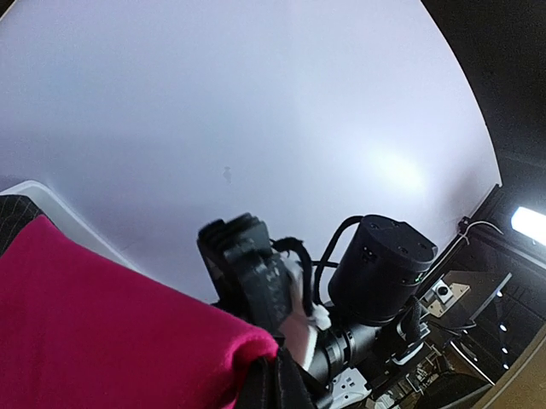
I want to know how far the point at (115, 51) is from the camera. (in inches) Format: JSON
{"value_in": 14.2}
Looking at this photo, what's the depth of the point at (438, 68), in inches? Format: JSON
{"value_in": 20.0}
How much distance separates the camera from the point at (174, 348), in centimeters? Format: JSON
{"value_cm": 8.8}
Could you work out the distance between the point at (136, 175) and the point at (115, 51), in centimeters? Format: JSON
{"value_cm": 20.1}
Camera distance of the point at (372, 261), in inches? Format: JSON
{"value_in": 6.9}
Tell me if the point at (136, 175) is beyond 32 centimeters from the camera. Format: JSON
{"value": true}
